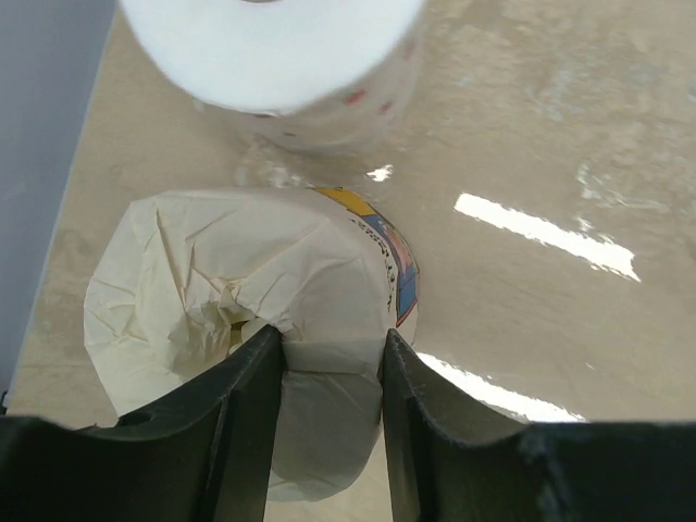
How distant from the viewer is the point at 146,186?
26.9 cm

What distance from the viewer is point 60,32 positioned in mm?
271

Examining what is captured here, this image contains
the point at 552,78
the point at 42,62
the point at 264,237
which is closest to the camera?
the point at 264,237

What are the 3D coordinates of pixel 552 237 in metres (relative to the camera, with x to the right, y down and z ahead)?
(0.116, -0.016, 0.246)

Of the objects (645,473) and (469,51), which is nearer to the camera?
(645,473)

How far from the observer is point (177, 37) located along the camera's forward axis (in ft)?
0.470

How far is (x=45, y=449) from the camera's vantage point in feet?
0.116

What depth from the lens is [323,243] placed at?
129mm

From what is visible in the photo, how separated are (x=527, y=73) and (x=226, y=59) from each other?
0.176 m

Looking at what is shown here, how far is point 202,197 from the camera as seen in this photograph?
0.136 metres

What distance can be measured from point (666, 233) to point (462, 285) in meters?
0.118

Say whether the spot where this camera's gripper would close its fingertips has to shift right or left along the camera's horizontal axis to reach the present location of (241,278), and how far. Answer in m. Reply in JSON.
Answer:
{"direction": "left", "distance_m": 0.028}

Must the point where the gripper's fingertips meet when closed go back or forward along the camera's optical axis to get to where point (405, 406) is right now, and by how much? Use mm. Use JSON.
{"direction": "back", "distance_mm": 67}

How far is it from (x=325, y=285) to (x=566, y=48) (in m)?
0.209

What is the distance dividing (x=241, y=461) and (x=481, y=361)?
20.0cm

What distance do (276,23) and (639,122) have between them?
209mm

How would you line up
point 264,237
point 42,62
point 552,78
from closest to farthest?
point 264,237, point 552,78, point 42,62

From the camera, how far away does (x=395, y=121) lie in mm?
244

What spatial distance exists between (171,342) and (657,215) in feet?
0.849

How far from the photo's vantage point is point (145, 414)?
7.3 centimetres

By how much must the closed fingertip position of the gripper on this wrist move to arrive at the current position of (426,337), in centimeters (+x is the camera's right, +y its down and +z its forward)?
(5.2, 2.0, 11.2)

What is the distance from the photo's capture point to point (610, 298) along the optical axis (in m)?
0.246

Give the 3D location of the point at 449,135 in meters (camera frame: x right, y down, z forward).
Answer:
(0.055, -0.075, 0.247)

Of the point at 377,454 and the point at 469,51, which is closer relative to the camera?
the point at 469,51

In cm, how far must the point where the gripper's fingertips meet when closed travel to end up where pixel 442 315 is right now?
12.5

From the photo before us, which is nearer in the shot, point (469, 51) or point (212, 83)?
point (212, 83)

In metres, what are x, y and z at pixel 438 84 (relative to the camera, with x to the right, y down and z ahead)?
(0.049, -0.104, 0.244)
